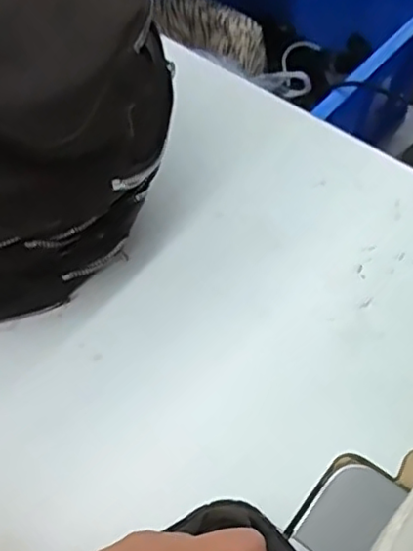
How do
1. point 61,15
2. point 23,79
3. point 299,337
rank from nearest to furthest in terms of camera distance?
point 23,79
point 61,15
point 299,337

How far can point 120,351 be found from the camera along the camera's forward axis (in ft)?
1.275

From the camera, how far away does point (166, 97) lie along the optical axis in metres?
0.401

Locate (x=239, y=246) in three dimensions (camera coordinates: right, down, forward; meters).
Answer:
(0.022, -0.017, 0.435)

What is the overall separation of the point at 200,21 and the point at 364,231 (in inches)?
22.46

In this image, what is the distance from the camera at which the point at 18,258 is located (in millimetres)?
391

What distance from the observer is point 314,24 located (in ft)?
3.612

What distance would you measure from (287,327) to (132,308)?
102mm

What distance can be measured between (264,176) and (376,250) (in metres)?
0.097

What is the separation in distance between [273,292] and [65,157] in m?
0.161

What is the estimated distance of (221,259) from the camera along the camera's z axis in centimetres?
42.7

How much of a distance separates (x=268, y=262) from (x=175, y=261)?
63 mm

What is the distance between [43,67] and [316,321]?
21.9 centimetres

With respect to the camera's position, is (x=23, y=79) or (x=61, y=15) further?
(x=61, y=15)

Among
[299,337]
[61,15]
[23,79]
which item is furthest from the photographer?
[299,337]

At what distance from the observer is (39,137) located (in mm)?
336

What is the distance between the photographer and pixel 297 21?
110.3cm

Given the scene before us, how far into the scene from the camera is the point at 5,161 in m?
0.335

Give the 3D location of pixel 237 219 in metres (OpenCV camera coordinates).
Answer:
(0.021, -0.036, 0.445)

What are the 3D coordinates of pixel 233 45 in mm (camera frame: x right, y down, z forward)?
(36, -295, 896)

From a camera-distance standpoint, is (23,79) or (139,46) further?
(139,46)

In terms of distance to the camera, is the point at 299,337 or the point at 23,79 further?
the point at 299,337

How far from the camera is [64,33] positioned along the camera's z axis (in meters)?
0.361
